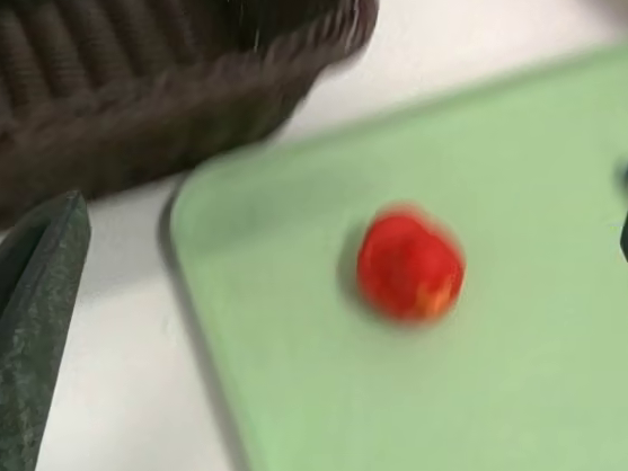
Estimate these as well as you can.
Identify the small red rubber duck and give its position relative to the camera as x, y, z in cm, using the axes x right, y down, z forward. [4.5, 0.8, 30.2]
